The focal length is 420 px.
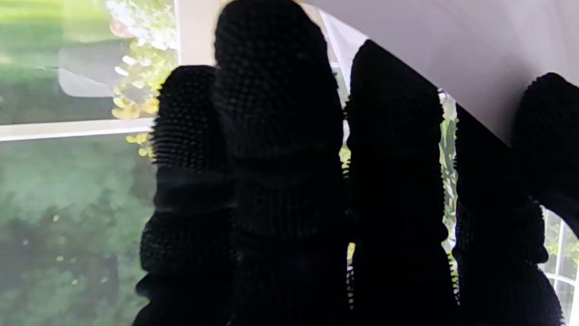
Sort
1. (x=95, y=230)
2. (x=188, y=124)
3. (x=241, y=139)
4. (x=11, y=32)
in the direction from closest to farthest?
(x=241, y=139)
(x=188, y=124)
(x=11, y=32)
(x=95, y=230)

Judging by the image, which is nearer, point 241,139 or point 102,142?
point 241,139

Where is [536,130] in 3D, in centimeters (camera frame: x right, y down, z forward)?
(4.8, -0.6, 7.5)

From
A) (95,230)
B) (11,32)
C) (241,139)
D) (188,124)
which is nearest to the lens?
(241,139)

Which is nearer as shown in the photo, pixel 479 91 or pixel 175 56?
pixel 479 91

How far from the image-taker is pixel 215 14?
462 millimetres

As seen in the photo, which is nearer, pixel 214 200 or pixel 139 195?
pixel 214 200

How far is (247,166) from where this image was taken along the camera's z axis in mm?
73

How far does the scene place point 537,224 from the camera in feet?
0.328

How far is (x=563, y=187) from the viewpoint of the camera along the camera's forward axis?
69mm

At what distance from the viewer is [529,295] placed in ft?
0.310

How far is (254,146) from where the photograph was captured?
0.232 feet

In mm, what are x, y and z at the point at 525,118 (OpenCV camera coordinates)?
(48, -9, 78)

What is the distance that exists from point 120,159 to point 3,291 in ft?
0.433

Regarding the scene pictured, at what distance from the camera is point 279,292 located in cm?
7.7

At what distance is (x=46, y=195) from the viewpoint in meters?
0.397

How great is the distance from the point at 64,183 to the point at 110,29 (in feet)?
0.467

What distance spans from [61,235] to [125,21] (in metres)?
0.198

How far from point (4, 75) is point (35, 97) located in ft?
0.087

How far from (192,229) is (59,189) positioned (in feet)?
1.123

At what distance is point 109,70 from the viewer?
40.8 centimetres

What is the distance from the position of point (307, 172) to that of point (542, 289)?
7.0cm

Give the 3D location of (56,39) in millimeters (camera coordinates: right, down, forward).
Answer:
(-196, -108, 385)
